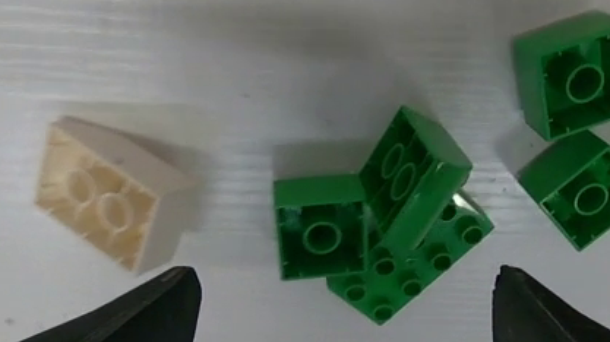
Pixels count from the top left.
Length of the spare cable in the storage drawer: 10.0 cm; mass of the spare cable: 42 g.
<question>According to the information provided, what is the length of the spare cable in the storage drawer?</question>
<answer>10.0 cm</answer>
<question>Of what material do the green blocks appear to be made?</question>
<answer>The green blocks appear to be made of plastic.</answer>
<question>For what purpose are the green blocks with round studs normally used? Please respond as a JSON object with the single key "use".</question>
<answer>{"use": "fitting together to build toy structures"}</answer>
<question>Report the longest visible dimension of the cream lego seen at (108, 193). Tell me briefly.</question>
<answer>About 51 millimeters, I think.</answer>
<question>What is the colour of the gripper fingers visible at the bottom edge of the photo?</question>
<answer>Black</answer>
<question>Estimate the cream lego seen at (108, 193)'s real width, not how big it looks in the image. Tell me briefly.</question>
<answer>Looks like 36 millimeters.</answer>
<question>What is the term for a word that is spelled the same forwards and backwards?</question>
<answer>Such a word is called a palindrome.</answer>
